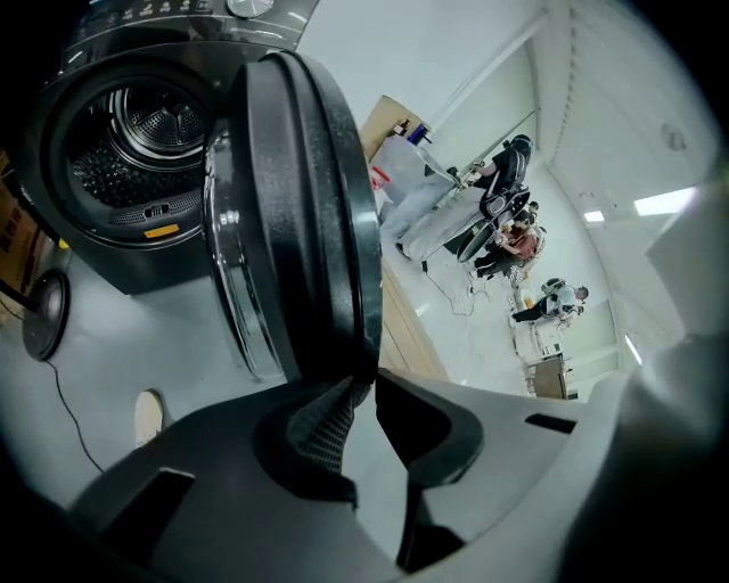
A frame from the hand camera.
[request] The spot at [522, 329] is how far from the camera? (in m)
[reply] The estimated depth of the spot at [522, 329] from the camera is 2.9 meters.
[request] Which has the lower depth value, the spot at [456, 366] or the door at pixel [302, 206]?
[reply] In the comparison between the spot at [456, 366] and the door at pixel [302, 206], the closer to the camera is the door at pixel [302, 206].
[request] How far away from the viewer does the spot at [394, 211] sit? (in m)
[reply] The spot at [394, 211] has a depth from the camera of 1.2 meters.
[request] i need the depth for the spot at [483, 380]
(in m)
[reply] In camera coordinates, the spot at [483, 380] has a depth of 1.6 meters.
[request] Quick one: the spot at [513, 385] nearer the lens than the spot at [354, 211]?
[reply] no
